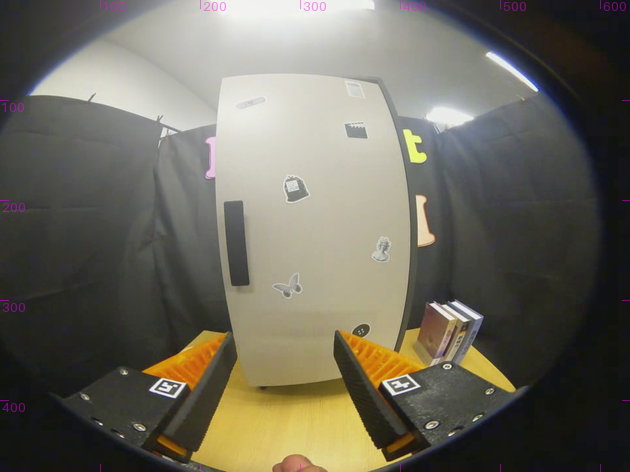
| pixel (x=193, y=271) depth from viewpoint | 36.7 inches |
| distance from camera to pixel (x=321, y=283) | 13.0 inches |
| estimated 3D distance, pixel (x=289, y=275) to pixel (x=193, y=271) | 33.2 inches |
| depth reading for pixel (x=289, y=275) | 12.5 inches |
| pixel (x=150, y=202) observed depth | 36.1 inches |
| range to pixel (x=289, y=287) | 12.6 inches |
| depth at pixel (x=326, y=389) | 19.0 inches |
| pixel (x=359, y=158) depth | 13.0 inches |
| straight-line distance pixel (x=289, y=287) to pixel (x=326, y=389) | 18.3 inches |
